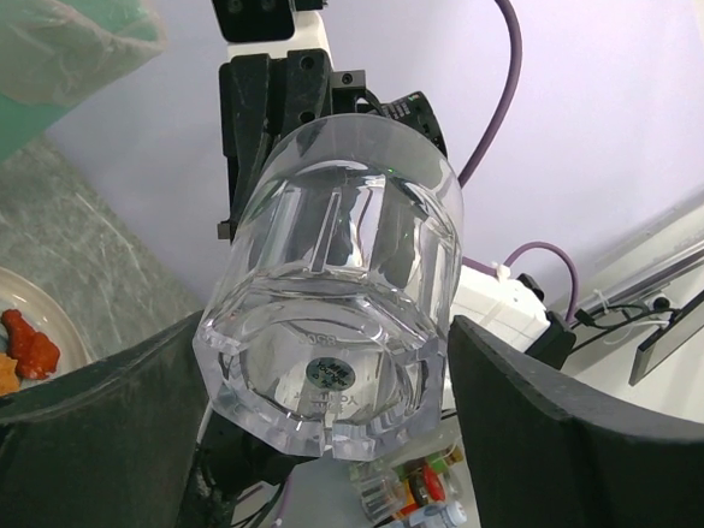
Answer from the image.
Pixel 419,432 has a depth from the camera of 12.2 centimeters.
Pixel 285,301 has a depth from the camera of 10.5 centimeters.
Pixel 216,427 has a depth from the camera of 59.3 centimeters.
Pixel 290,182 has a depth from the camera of 13.6 centimeters.
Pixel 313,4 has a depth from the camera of 25.1 centimeters.
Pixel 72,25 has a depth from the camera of 29.1 centimeters.
